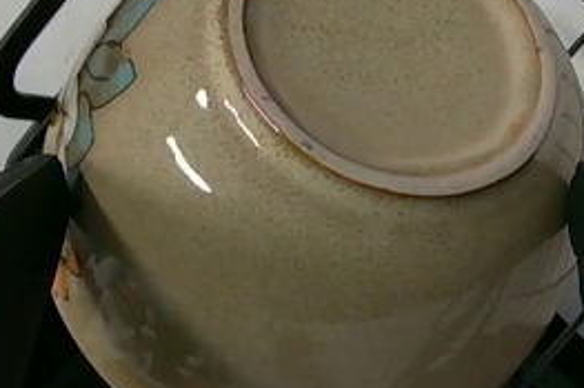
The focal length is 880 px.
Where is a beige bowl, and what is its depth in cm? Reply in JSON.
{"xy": [323, 123], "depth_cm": 13.6}
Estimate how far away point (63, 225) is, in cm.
14.7
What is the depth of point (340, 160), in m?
0.13
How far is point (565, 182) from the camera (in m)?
0.15
